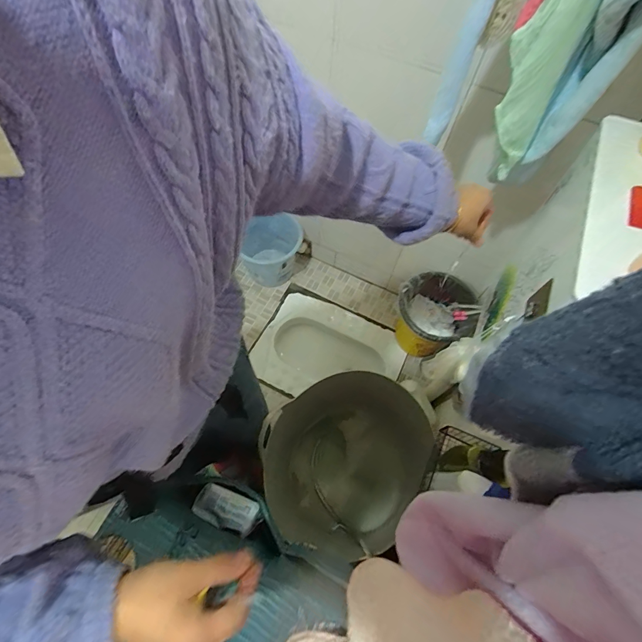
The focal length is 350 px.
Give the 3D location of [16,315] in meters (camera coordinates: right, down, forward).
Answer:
(-0.127, -0.002, 0.145)

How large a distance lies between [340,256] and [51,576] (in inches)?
49.25

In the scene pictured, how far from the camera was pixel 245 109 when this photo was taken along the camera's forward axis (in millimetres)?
212

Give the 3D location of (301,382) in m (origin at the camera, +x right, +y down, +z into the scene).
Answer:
(-0.069, 0.221, 1.253)

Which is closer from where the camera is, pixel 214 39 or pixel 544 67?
pixel 214 39

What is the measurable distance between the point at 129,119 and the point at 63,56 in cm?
2.8

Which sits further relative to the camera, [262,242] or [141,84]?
[262,242]

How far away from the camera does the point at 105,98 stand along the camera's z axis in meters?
0.15

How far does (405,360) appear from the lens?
1.31 metres

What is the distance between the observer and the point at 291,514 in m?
1.05

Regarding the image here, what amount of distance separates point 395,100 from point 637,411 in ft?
2.86

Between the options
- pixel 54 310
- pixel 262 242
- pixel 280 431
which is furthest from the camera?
pixel 262 242

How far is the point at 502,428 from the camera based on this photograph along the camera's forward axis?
0.17 metres

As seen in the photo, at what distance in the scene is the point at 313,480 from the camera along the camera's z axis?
3.604ft

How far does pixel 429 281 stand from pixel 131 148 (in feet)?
3.76

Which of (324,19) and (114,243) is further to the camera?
(324,19)

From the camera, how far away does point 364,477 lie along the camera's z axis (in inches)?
42.16

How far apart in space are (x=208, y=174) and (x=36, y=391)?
140mm

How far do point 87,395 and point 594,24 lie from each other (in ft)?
2.14

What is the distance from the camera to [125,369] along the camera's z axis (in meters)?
0.18

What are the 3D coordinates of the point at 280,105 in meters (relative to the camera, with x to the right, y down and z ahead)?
(-0.027, -0.145, 0.234)

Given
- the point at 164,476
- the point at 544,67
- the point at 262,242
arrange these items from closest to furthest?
the point at 164,476, the point at 544,67, the point at 262,242

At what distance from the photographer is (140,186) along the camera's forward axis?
0.17 m
